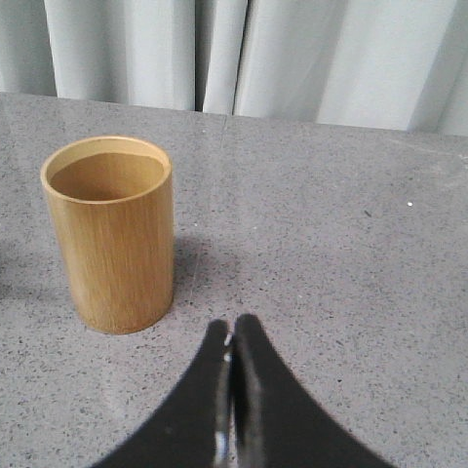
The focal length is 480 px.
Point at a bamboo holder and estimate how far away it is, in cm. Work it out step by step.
Location: (108, 184)
Edge pixels: (104, 136), (112, 332)
Size in the image = √((112 - 104)² + (332 - 136)²) = 196 px
Actual size ≈ 14.4 cm
Depth = focal length · actual size / size in the image = 480 · 14.4 / 196 = 35.3 cm
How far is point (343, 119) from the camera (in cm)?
67.6
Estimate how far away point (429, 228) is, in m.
0.490
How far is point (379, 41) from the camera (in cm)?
59.7
